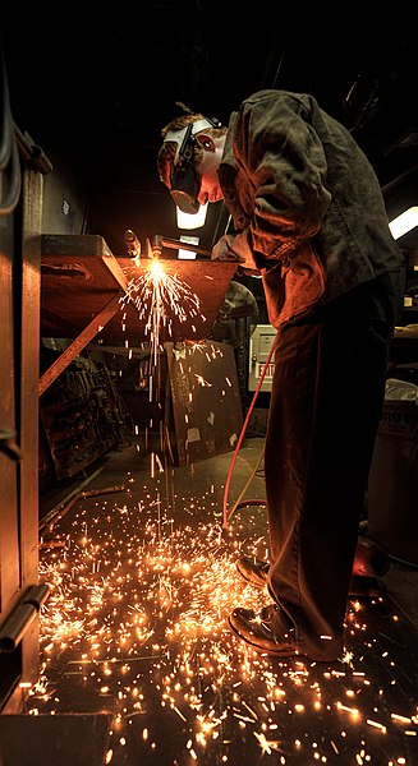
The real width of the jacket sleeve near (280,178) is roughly 8.7 in.
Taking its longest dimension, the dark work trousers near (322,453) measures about 37.9 in.
